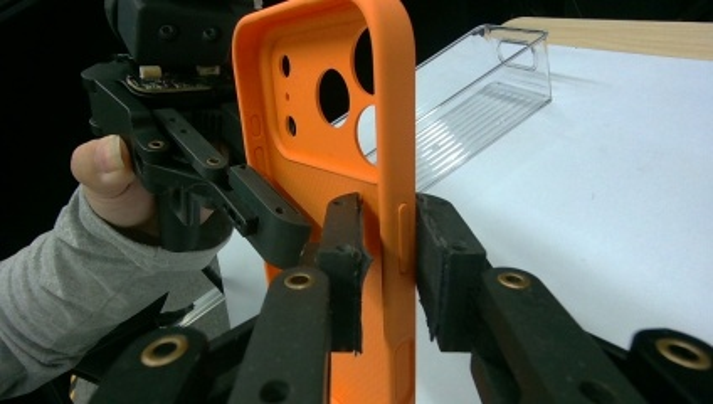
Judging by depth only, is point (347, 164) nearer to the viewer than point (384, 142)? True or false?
false

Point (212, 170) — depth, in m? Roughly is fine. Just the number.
0.16

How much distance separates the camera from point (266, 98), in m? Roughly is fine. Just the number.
0.16

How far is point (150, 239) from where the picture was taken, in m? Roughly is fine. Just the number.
0.26

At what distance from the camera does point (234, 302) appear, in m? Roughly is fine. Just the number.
0.38

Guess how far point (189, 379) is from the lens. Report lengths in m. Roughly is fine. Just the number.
0.05

